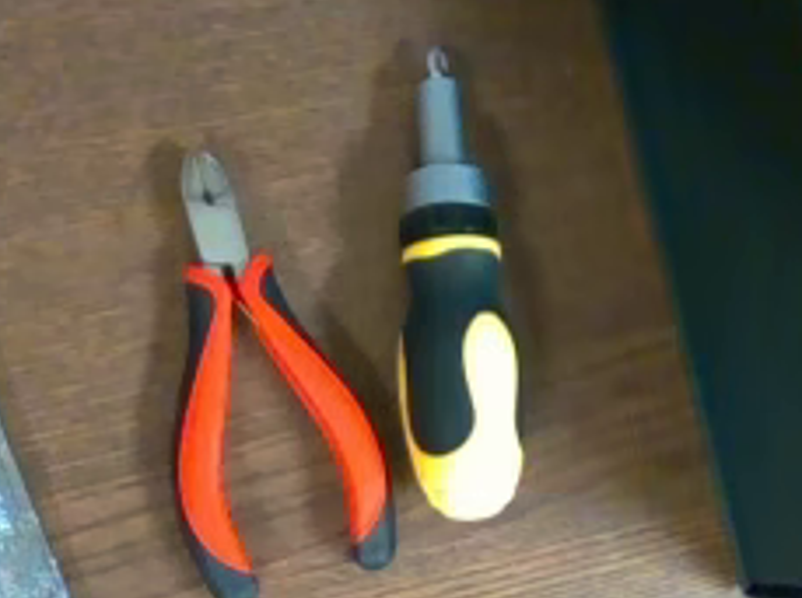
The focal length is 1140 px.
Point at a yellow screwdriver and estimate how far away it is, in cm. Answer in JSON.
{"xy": [457, 340], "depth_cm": 26.8}
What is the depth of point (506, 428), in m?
0.270
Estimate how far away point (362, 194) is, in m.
0.296
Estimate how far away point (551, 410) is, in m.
0.303
